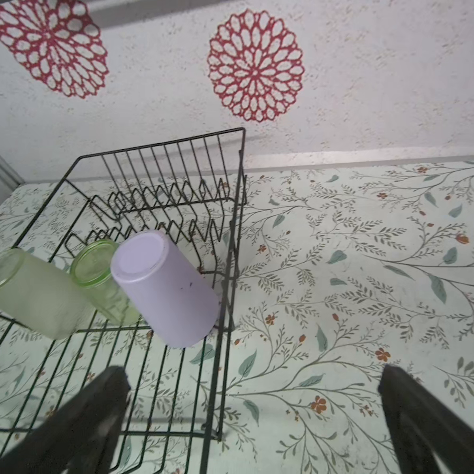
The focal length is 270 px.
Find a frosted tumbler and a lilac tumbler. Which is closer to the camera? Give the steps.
Frosted tumbler: pixel (19, 282), depth ~ 30.9 cm
Lilac tumbler: pixel (175, 298), depth ~ 27.4 cm
Compare the depths: 27.4 < 30.9
Answer: lilac tumbler
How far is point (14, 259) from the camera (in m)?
0.314
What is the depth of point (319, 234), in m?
0.429
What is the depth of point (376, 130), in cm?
50.3
